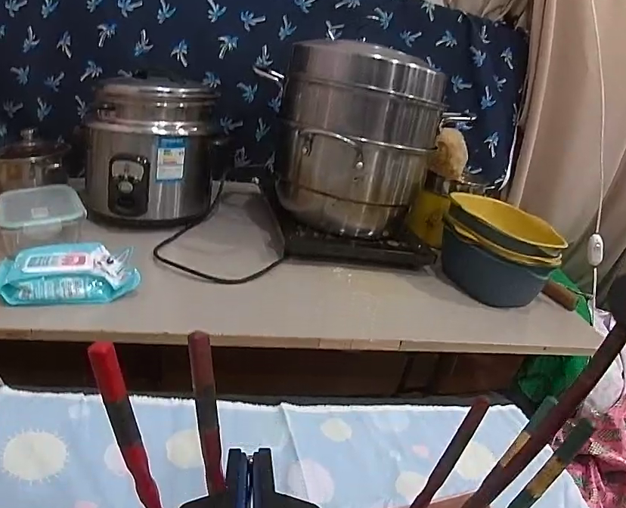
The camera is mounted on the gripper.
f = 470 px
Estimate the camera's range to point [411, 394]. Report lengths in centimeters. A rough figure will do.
Depth: 84 centimeters.

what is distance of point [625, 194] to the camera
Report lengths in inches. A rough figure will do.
Somewhere near 43 inches.

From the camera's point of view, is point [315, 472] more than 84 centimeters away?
No

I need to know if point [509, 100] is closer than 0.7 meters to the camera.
No

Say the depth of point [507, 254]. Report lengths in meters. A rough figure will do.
Close to 0.72 meters.

